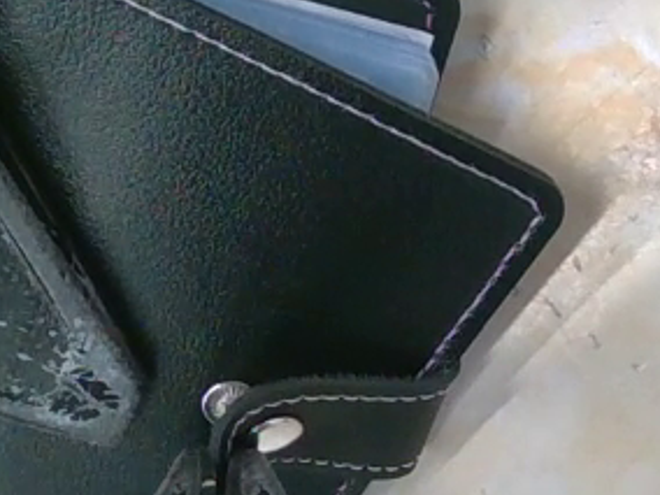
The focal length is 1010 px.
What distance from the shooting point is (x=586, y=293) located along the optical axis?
0.148 meters

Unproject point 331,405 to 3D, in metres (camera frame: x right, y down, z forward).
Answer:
(0.000, 0.022, 0.138)

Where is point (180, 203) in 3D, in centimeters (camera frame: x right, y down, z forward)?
(-2.0, -0.6, 13.1)

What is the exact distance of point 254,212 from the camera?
132 mm

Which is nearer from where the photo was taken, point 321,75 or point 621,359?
point 321,75

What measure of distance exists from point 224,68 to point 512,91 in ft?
0.154

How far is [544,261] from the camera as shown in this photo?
0.494 feet

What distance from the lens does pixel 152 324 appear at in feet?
0.451

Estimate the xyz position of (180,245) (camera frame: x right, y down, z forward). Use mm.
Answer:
(-20, 0, 133)

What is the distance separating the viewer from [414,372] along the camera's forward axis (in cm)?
14.1

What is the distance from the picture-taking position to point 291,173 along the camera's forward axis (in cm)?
13.0

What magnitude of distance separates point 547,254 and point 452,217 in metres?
0.024

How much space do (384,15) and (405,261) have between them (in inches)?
1.31

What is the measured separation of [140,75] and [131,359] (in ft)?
0.128

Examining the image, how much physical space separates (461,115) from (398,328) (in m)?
0.036

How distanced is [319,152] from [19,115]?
0.038 m

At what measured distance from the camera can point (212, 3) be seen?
0.131 m

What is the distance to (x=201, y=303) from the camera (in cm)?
13.6

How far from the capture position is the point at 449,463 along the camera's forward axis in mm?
159
